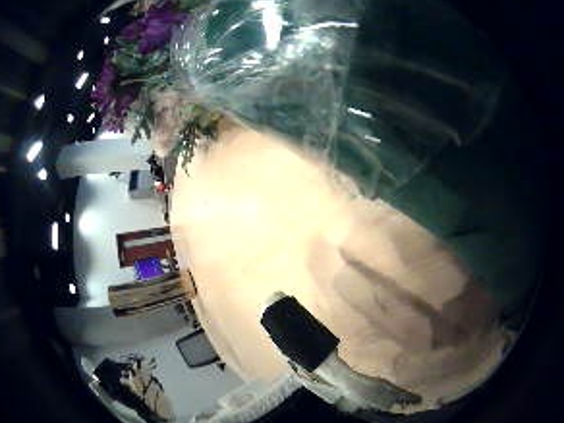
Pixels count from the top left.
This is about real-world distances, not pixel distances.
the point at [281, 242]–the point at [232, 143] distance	0.110 m
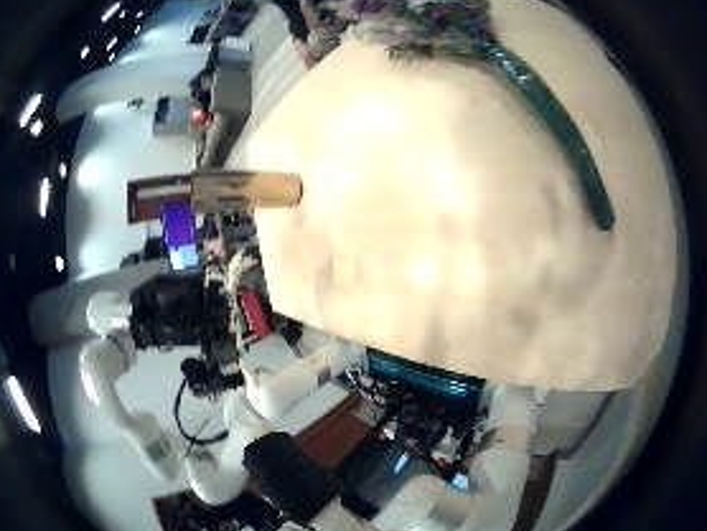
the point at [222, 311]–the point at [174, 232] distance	2.002 m
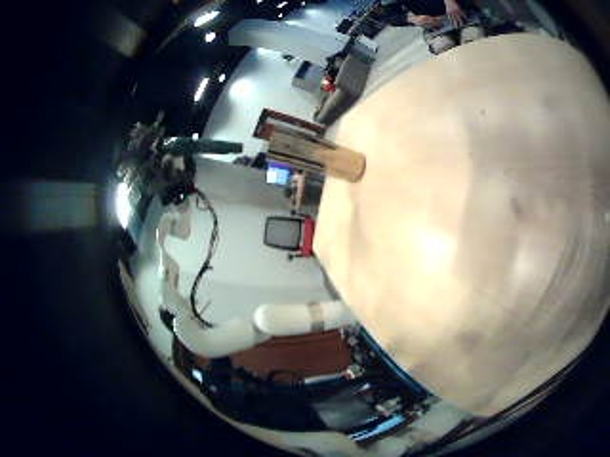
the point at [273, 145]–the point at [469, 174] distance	0.418 m
